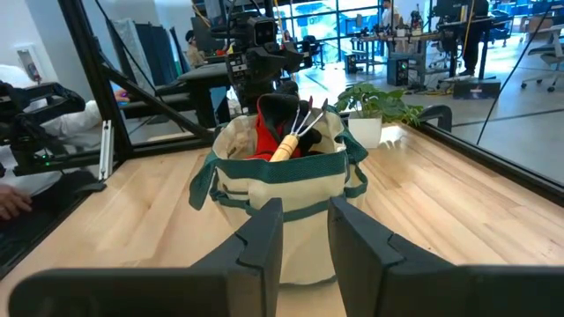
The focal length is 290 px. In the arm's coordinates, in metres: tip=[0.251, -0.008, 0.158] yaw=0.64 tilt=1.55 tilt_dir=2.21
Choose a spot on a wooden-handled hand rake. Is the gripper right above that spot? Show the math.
Wooden-handled hand rake: at (293, 139)
Going straight down, the gripper lands: below the picture
Error right in the picture ~ -0.001 m
Error up in the picture ~ 0.219 m
Picture right, in the arm's axes = (cos(yaw), sin(yaw)) = (cos(0.64), sin(0.64)) = (0.802, 0.597)
Picture up, in the arm's axes = (-sin(yaw), cos(yaw)) = (-0.597, 0.802)
Move = error right * picture right + error up * picture up = -0.001 * (0.802, 0.597) + 0.219 * (-0.597, 0.802) = (-0.132, 0.175) m
Target = tip + move = (0.251, -0.008) + (-0.132, 0.175) = (0.119, 0.167) m
Length of the move = sqrt((-0.132)**2 + 0.175**2) = 0.219 m
Lined up (within 0.02 m)? 0.219 >= 0.02, so no
